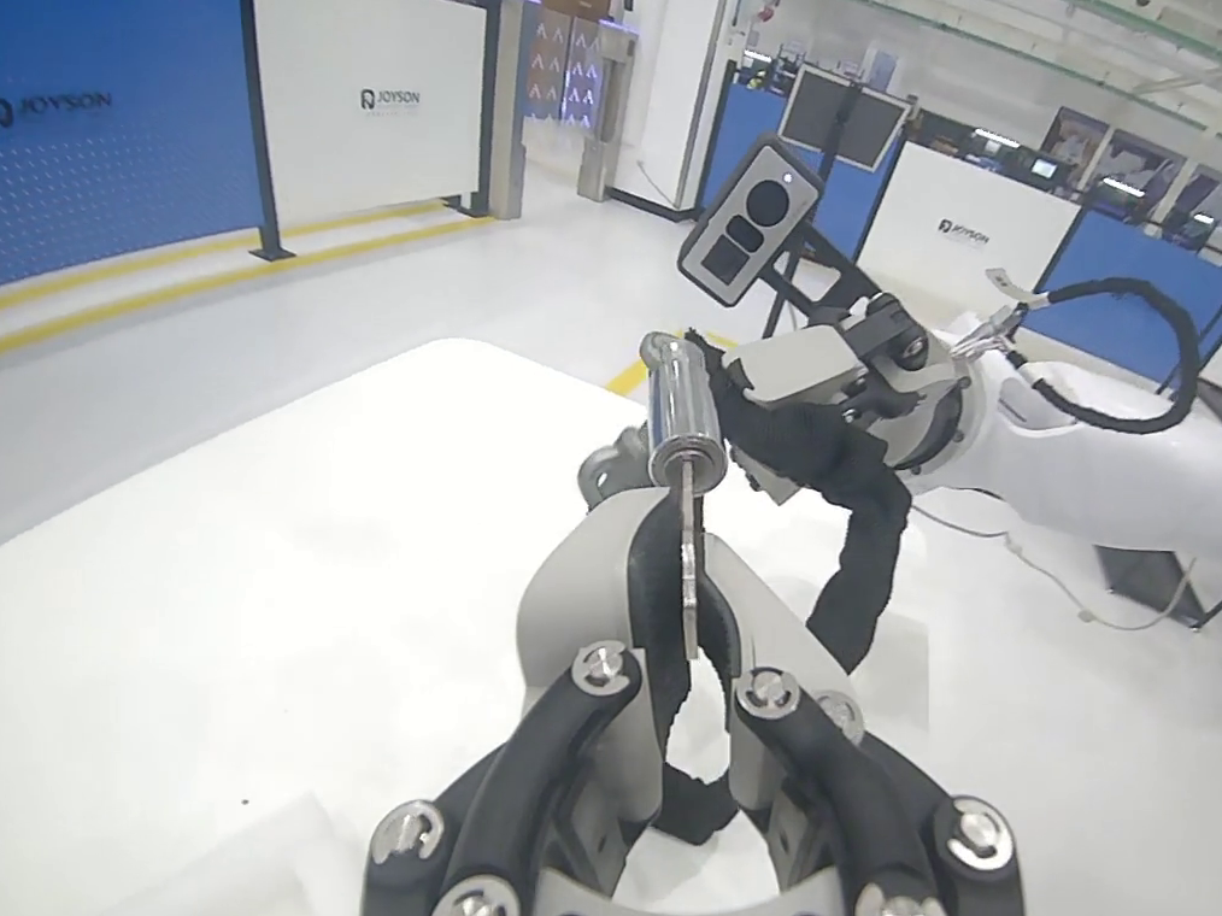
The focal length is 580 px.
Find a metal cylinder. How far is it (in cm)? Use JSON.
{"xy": [685, 429], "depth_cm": 13.3}
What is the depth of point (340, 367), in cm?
185.1
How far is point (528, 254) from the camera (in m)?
3.006
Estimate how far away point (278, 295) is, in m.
2.104
